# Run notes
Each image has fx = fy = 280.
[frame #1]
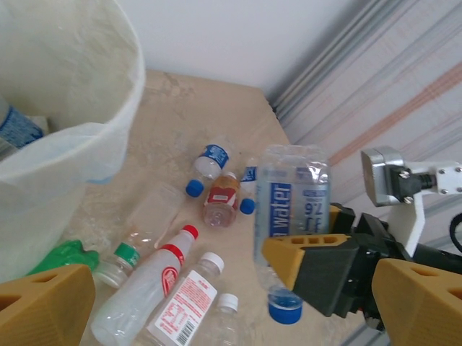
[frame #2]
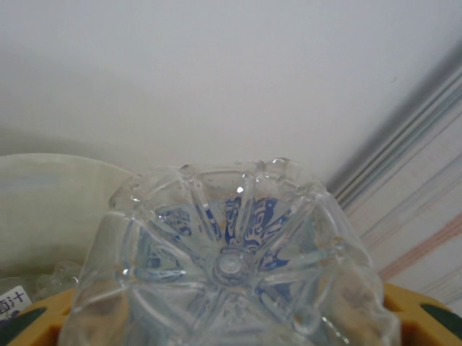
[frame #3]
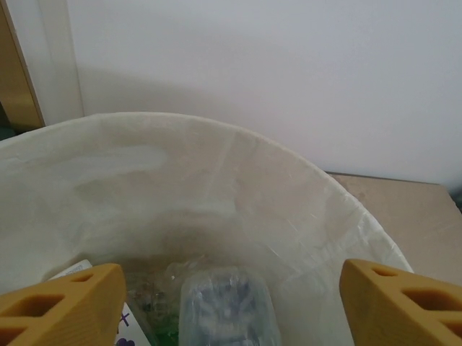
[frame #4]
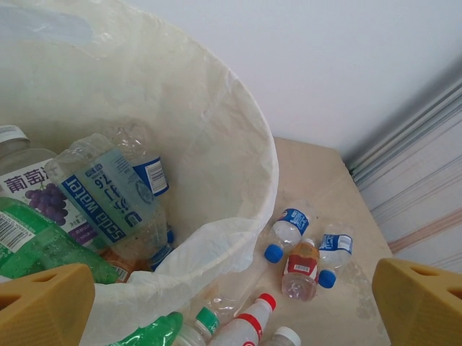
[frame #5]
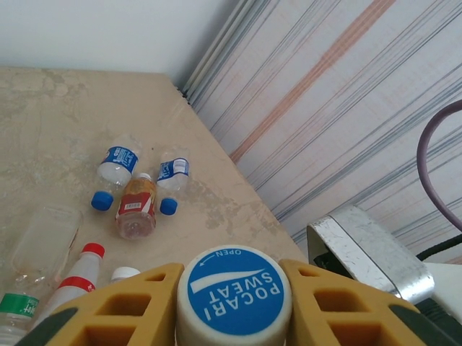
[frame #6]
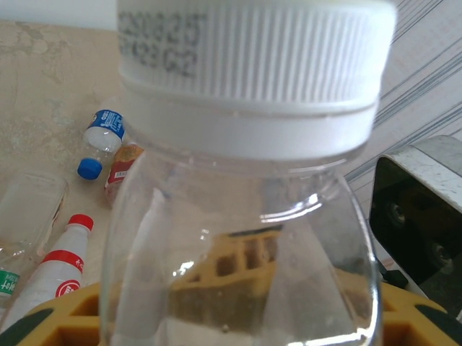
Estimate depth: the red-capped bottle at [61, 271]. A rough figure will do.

Approximately 304 millimeters.

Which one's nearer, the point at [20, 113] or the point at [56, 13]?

The point at [20, 113] is in front.

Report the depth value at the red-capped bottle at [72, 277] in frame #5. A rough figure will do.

Close to 355 millimeters.

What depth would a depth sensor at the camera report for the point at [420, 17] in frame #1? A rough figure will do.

639 millimeters from the camera.

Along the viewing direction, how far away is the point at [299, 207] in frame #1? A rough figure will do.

Depth: 220 millimeters.

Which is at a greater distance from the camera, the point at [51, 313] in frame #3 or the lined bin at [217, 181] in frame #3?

Probably the lined bin at [217, 181] in frame #3.

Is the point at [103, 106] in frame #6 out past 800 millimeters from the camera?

No

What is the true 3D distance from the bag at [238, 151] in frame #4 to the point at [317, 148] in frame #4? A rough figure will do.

It's about 655 millimeters.

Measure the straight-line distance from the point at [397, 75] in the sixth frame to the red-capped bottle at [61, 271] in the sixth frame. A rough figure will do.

I'd say 657 millimeters.

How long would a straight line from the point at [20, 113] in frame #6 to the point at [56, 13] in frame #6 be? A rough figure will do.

My estimate is 268 millimeters.

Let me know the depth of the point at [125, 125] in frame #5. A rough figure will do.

I'd say 626 millimeters.

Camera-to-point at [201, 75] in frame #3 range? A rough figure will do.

The depth is 408 millimeters.

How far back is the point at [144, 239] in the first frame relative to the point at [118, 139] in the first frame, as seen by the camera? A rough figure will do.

It's 214 millimeters farther away.

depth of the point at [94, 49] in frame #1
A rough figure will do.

I'd estimate 266 millimeters.

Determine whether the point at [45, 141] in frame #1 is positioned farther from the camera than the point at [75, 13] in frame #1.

No

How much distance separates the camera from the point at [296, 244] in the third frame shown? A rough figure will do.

222 millimeters from the camera.

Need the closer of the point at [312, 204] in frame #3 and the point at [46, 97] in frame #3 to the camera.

The point at [312, 204] in frame #3, it seems.

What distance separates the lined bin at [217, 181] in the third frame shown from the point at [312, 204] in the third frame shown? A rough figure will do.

The distance is about 73 millimeters.

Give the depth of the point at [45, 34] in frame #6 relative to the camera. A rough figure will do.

That's 540 millimeters.

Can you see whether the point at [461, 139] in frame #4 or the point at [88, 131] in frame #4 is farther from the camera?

the point at [461, 139] in frame #4

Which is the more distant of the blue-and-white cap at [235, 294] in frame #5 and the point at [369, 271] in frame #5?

The point at [369, 271] in frame #5.

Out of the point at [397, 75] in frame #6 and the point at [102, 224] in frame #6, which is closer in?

Looks like the point at [102, 224] in frame #6.

